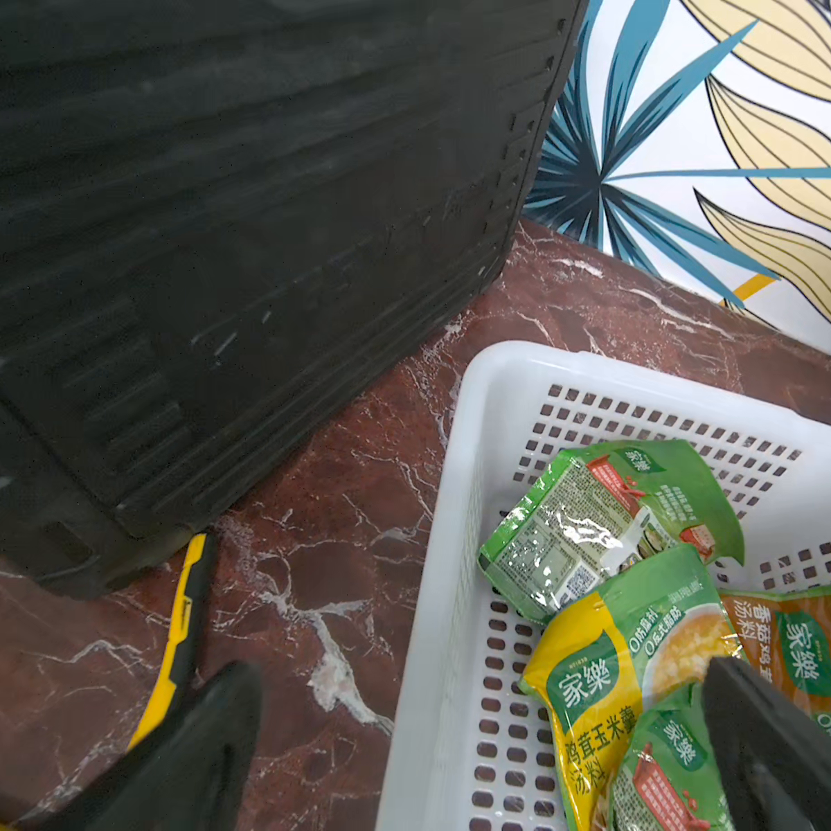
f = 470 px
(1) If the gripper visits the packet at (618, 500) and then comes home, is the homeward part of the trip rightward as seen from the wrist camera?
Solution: no
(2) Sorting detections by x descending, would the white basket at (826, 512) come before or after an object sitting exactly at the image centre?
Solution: before
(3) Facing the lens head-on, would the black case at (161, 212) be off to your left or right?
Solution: right
